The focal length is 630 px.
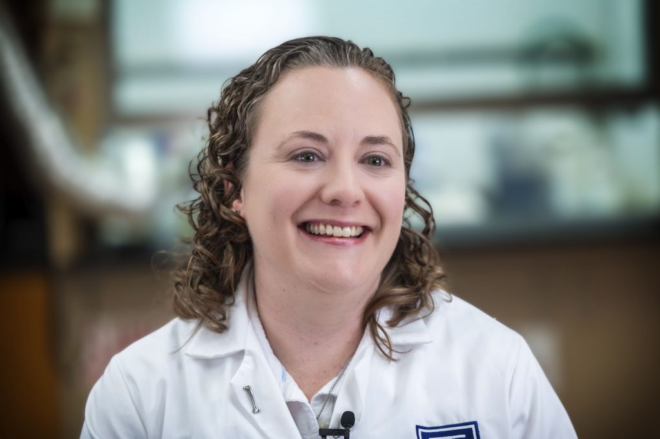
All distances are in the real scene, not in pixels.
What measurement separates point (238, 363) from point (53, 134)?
217cm

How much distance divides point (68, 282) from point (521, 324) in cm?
223

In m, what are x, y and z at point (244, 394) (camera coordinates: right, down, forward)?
(-0.16, 0.34, 1.21)

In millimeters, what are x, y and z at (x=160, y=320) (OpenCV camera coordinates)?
(-829, 496, 3092)

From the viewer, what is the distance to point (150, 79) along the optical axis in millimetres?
3098

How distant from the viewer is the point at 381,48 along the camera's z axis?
3180 mm

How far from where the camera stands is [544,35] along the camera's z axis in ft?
10.6

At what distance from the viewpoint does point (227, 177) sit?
1.29m

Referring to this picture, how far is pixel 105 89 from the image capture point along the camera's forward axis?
3090 millimetres

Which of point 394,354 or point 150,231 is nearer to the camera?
point 394,354

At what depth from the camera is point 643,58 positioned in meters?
3.28

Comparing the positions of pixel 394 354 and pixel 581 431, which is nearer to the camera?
pixel 394 354

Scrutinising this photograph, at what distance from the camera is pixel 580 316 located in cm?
317

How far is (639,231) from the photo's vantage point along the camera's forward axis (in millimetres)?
3182

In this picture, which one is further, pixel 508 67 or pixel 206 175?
pixel 508 67

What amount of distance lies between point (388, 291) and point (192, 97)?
6.92ft

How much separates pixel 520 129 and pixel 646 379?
1.40 metres

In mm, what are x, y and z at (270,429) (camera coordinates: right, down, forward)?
(-111, 391, 1175)

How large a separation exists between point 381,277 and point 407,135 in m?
0.31

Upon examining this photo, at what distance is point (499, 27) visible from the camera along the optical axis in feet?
10.5

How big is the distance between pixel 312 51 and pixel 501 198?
7.22ft
